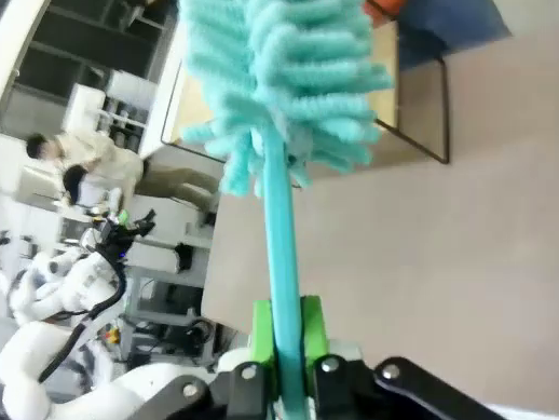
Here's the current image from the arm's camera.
how far the spot at pixel (106,258) from the fluffy duster at (278,44)

94.4 centimetres

i need the depth for the spot at pixel (106,258)

93.7 centimetres

how far is the spot at pixel (418,172) from the spot at pixel (424,83) in real life

17.8 centimetres

Tell me if the fluffy duster at (278,44) is beyond 30 centimetres from the camera.

No

Measure the spot at pixel (357,241) to the spot at pixel (132,12), straight line.

644.1 centimetres

